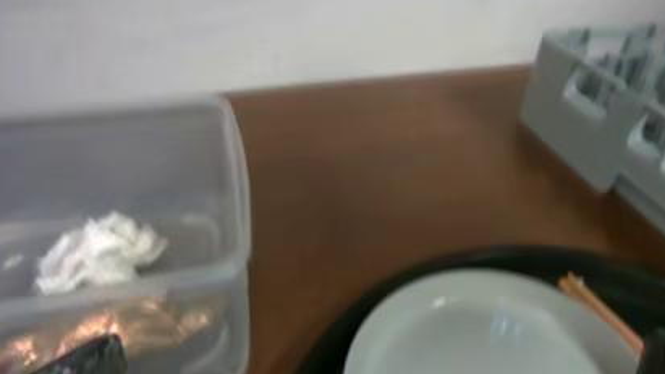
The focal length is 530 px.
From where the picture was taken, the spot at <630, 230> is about 17.5 inches away.
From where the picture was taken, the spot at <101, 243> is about 14.8 inches away.
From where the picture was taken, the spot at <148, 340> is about 12.5 inches away.
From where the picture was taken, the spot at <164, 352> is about 12.7 inches away.
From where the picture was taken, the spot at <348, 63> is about 26.0 inches away.
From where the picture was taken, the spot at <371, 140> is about 22.3 inches away.
